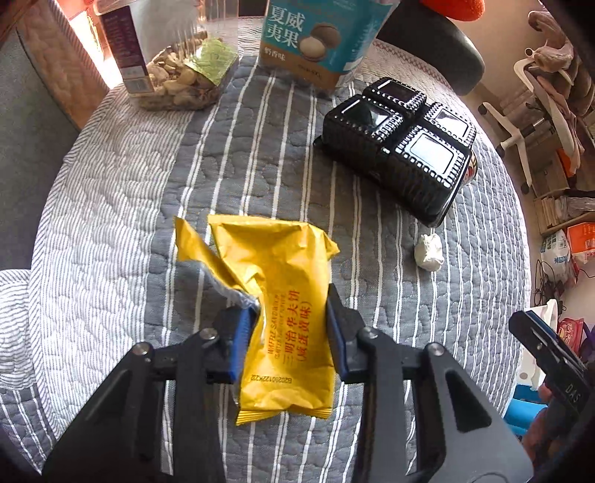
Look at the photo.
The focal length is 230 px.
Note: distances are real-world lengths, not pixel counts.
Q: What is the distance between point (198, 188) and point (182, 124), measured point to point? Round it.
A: 7 cm
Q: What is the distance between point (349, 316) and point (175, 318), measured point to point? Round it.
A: 11 cm
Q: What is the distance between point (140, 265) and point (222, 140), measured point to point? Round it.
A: 11 cm
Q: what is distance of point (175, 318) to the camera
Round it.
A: 13 cm
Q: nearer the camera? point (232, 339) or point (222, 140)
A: Point (232, 339)
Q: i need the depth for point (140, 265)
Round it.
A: 13 cm
